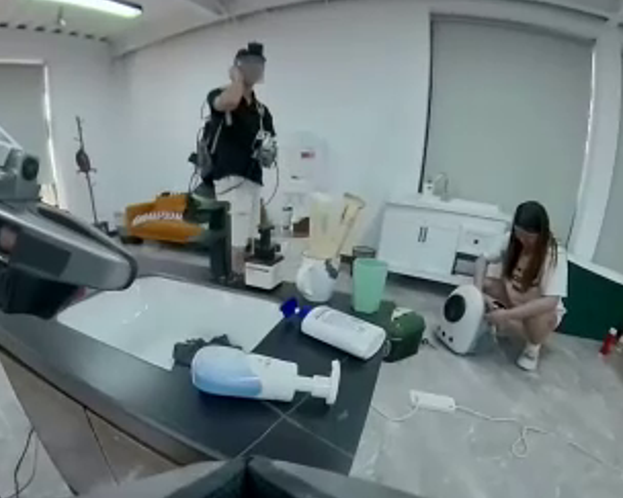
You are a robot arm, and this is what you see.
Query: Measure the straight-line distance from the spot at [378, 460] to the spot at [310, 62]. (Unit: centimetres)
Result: It's about 339 cm.
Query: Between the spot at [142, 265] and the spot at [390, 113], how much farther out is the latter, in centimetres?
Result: 217 cm farther.
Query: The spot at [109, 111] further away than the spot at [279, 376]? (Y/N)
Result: Y
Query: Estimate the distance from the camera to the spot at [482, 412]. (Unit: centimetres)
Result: That's 135 cm.
